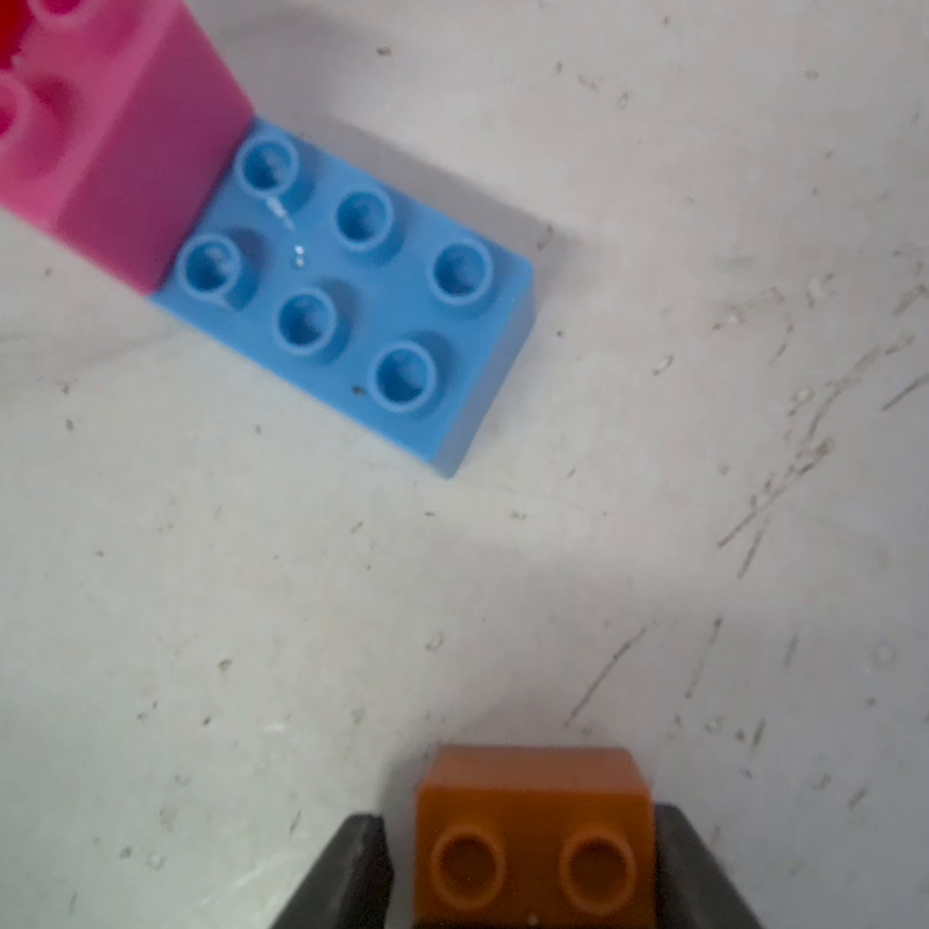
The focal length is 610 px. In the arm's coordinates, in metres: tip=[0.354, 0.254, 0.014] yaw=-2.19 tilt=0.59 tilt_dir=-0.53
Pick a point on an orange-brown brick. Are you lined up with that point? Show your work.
Orange-brown brick: pixel (531, 785)
Where the gripper would land: (511, 846)
Offset right in the picture ~ 0.004 m
Offset up in the picture ~ 0.012 m
Picture right, in the arm's axes = (cos(yaw), sin(yaw)) = (cos(-2.19), sin(-2.19)) = (-0.580, -0.814)
Picture up, in the arm's axes = (-sin(yaw), cos(yaw)) = (0.814, -0.580)
Move = offset right * picture right + offset up * picture up = 0.004 * (-0.580, -0.814) + 0.012 * (0.814, -0.580) = (0.007, -0.010) m
New position = tip + move = (0.354, 0.254) + (0.007, -0.010) = (0.361, 0.244) m
Distance to move = sqrt(0.007**2 + (-0.010)**2) = 0.012 m
Lined up (within 0.02 m)? 0.012 < 0.02, so yes
